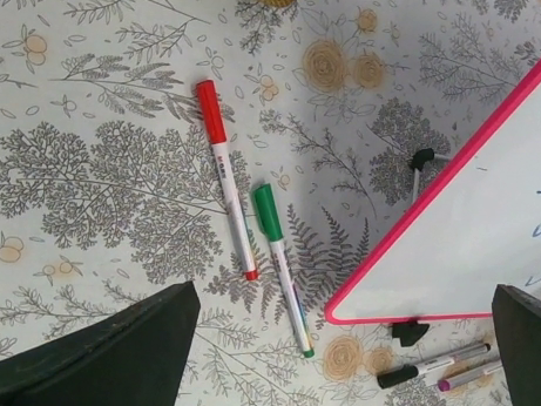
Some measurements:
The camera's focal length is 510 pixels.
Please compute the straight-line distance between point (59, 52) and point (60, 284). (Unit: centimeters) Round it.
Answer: 14 cm
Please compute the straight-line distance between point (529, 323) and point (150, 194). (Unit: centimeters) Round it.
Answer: 27 cm
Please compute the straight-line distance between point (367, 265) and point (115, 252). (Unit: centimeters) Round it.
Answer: 16 cm
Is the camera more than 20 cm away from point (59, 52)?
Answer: yep
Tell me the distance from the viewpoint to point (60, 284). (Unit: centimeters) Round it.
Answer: 33 cm
